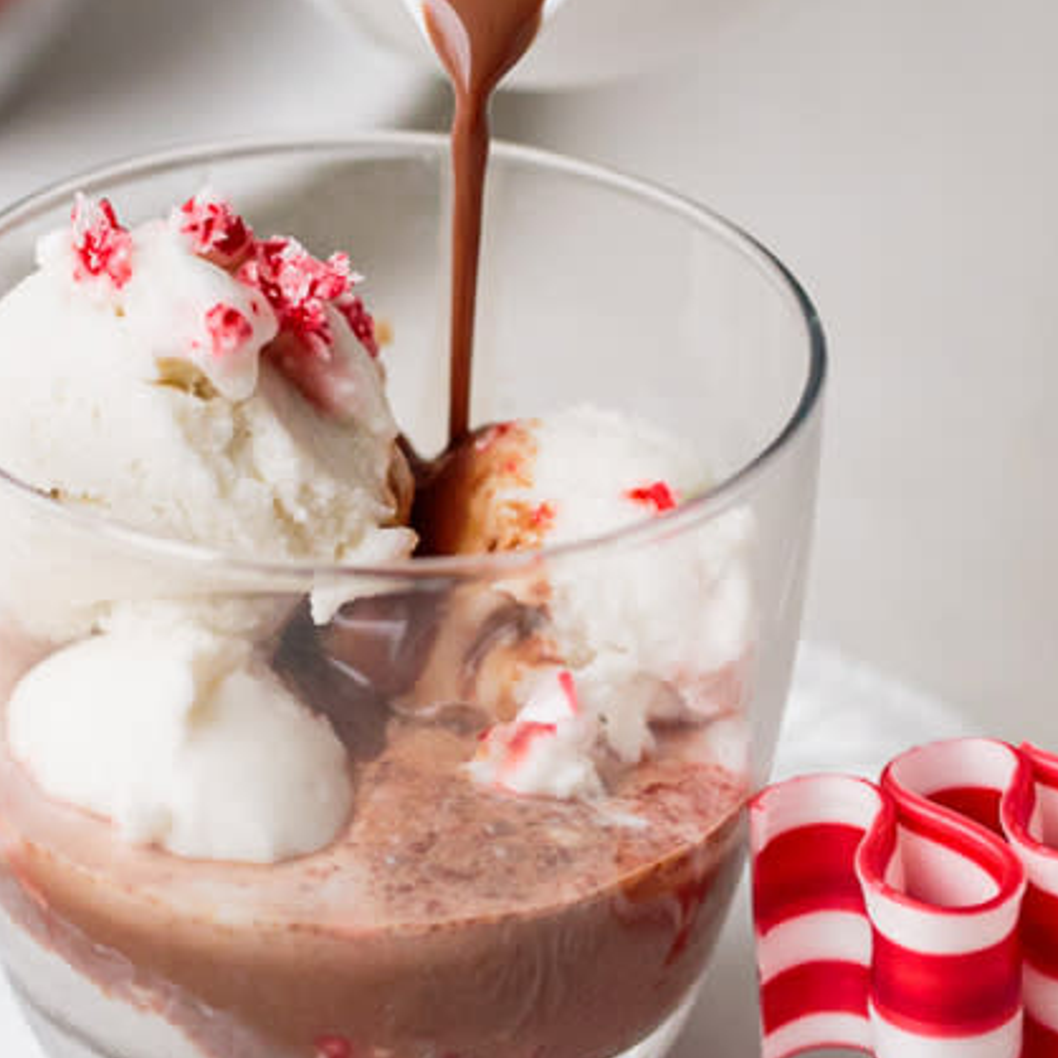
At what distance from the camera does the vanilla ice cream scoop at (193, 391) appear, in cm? 37.4
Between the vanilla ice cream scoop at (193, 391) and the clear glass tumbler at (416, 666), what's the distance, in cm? 3.9
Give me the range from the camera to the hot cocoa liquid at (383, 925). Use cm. 35.7
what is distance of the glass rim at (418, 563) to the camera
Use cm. 34.6
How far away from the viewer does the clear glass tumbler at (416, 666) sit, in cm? 35.3
